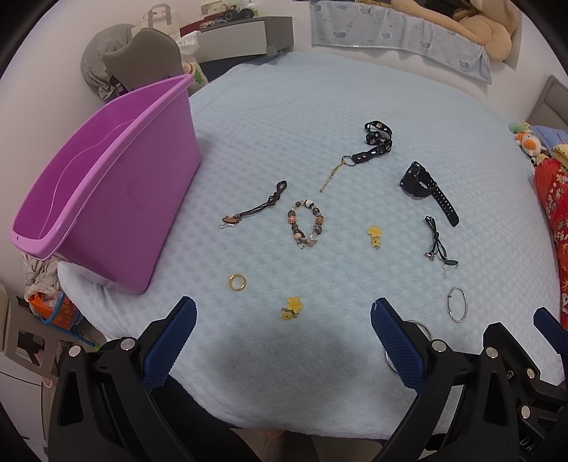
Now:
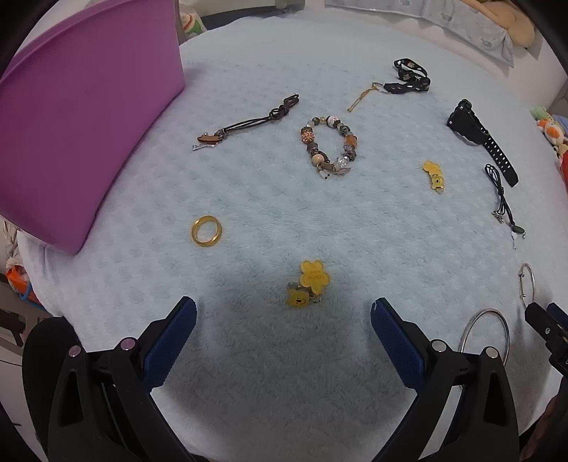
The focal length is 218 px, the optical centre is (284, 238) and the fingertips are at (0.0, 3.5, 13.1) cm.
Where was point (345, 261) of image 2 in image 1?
[311, 296]
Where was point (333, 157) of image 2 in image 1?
[307, 233]
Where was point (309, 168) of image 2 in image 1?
[292, 242]
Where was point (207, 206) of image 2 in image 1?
[235, 267]
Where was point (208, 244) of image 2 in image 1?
[238, 289]
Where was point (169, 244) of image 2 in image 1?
[215, 289]
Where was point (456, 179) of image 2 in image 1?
[395, 235]
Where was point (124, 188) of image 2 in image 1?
[174, 251]
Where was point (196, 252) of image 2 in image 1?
[232, 294]
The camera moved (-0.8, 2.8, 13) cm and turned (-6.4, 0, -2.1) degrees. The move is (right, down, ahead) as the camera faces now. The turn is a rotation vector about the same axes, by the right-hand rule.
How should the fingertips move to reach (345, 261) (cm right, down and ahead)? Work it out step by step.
Match in image 1: (311, 296)
Lens distortion: small
Without the rotation = (311, 296) rotated by (6.4, 0, 2.1) degrees = (309, 271)
Parallax in x = 309 - 345 = -36 px
Pixels from centre = 309 - 284 = 25 px
Depth = (focal length * move right - pixels from centre * move ahead) / parallax = (218 * (-0.8) - 25 * 13) / (-36) = (-174.4 - 325) / (-36) = -499.4 / (-36) = 13.9 cm
Right of the camera = (x - centre x) * depth / focal length = (345 - 284) * 13.9 / 218 = 3.9 cm
Down from the camera = (y - centre y) * depth / focal length = (261 - 238) * 13.9 / 218 = 1.5 cm
From the fingertips = (right, down, depth) - fingertips = (3.9, 1.5, 13.9) - (0.0, 3.5, 13.1) = (3.9, -2.0, 0.8) cm
Between the fingers? maybe
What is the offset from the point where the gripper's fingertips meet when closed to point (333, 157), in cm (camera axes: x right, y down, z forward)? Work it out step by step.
Match in image 1: (307, 233)
Lens distortion: too large to triangulate
Estimated depth ~ 17.1 cm
Right of the camera ~ 4.1 cm
Down from the camera ~ -6.7 cm
From the fingertips = (right, down, depth) - fingertips = (4.1, -6.7, 17.1) - (0.0, 3.5, 13.1) = (4.1, -10.2, 4.0) cm
Between the fingers? no
